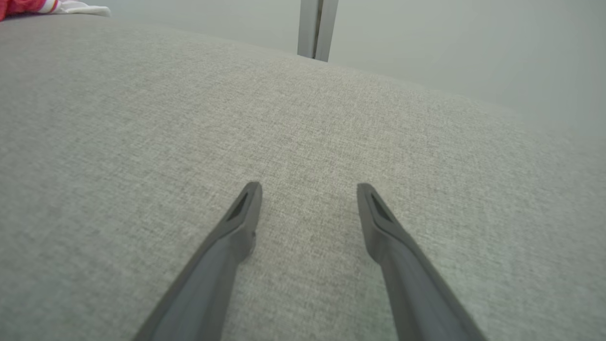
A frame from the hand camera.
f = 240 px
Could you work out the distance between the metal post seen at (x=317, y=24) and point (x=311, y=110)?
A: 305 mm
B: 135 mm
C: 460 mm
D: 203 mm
C
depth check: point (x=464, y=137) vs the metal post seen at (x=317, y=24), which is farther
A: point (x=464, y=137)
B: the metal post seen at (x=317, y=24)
B
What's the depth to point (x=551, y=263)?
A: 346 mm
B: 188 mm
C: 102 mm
C
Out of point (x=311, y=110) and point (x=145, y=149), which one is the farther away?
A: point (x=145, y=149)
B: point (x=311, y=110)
B
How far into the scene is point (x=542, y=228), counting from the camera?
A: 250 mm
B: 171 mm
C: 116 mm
C
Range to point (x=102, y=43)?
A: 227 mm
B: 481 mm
A
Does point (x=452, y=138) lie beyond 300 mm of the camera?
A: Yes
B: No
B
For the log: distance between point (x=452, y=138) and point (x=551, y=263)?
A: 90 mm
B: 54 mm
A
